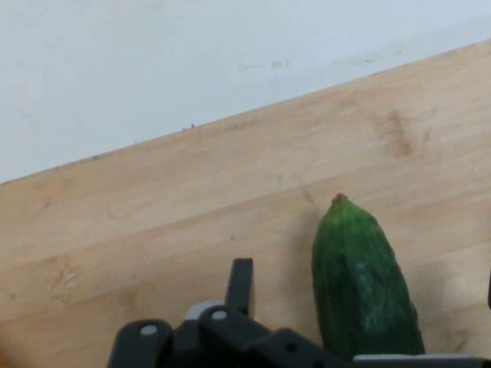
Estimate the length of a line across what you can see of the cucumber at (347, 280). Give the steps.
Real span ≈ 3.5 cm
Edges: (313, 288), (400, 269)
Apparent span = √((400 - 313)² + (288 - 269)²) = 89 px
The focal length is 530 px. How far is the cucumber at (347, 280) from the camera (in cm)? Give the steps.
Distance from the camera = focal length × real span / apparent span = 530 × 3.5 / 89 = 20.8 cm
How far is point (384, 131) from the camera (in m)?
0.26
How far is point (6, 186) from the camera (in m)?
0.27
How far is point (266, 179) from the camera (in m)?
0.26
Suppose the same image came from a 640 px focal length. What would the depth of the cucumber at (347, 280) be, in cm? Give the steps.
Distance from the camera = focal length × real span / apparent span = 640 × 3.5 / 89 = 25.2 cm
